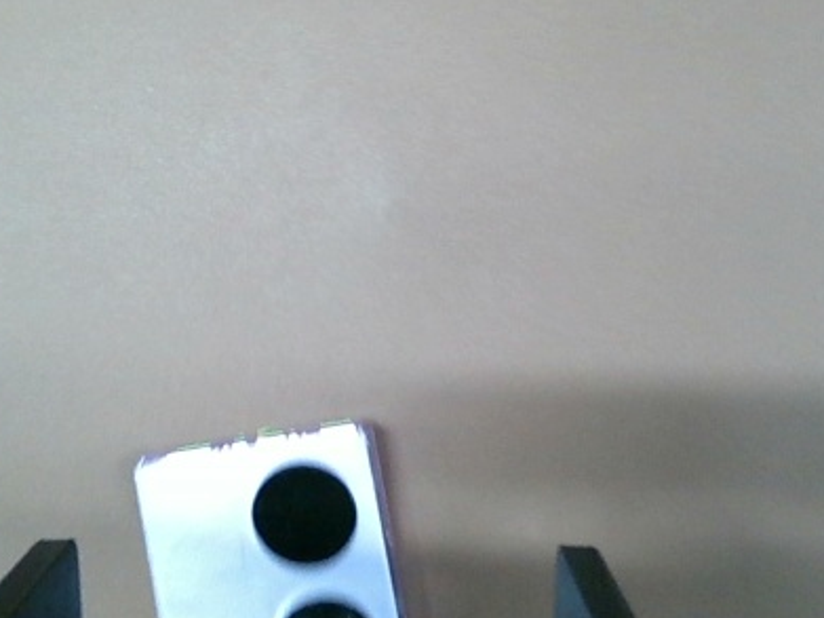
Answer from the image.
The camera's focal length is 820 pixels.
Q1. I need to point straight at the pale phone. How much left/right, how much up/down? Use cm. Just the number. Count right and up as positive.
A1. -1.7, -3.9

Q2. Ignoring left-right and up-down, how far ahead of the fingers along the gripper's pointing direction is the pale phone? Use cm. Just the number.
A2. 6.9

